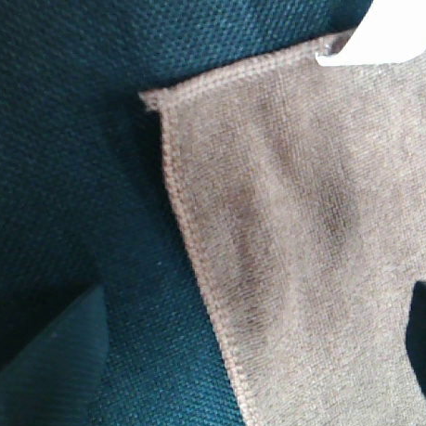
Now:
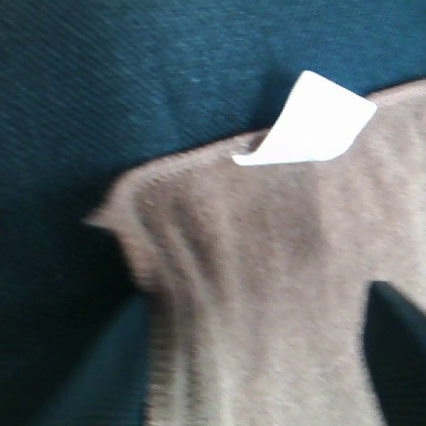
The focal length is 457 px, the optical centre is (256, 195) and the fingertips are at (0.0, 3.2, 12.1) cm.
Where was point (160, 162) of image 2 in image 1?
[247, 63]
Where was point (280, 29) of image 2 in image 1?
out of view
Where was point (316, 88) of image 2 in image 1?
out of view
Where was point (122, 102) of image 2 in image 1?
[211, 5]
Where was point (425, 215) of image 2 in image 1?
out of view
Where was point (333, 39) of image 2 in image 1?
out of view
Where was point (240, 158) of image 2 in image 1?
[323, 59]
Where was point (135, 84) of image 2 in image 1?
out of view
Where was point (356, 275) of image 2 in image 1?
out of view
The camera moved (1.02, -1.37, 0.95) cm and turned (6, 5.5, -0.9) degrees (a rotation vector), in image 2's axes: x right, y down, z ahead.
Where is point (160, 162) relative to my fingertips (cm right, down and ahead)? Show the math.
Same point in image 1: (247, 63)
Lens distortion: small
Without the rotation = (247, 63) rotated by (-6, -5.5, 0.9) degrees = (205, 112)
Shift in y = 112 - 162 = -50 px
Pixels from centre = 112 - 195 = -83 px
Depth = (focal length × move down - pixels from centre × move ahead) / shift = (457 × (-1.37) - (-83) × 0.95) / (-50) = (-626.09 - (-78.85)) / (-50) = -547.24 / (-50) = 10.9 cm
Right of the camera = (x - centre x) × depth / focal length = (160 - 256) × 10.9 / 457 = -2.3 cm
Down from the camera = (y - centre y) × depth / focal length = (162 - 195) × 10.9 / 457 = -0.8 cm
From the fingertips = (right, down, depth) - fingertips = (-2.3, -0.8, 10.9) - (0.0, 3.2, 12.1) = (-2.3, -4.0, -1.2) cm
If I closed now, would that point be between the fingertips? no
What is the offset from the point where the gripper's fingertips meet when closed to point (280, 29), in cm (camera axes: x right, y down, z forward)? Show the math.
Same point in image 1: out of view, so can't triangulate
Depth ≈ 12.8 cm
Right of the camera = (x - centre x) × depth / focal length = (280 - 256) × 12.8 / 457 = 0.7 cm
Down from the camera = (y - centre y) × depth / focal length = (29 - 195) × 12.8 / 457 = -4.6 cm
From the fingertips = (right, down, depth) - fingertips = (0.7, -4.6, 12.8) - (0.0, 3.2, 12.1) = (0.7, -7.8, 0.7) cm
If I closed now, would that point be between the fingertips? no
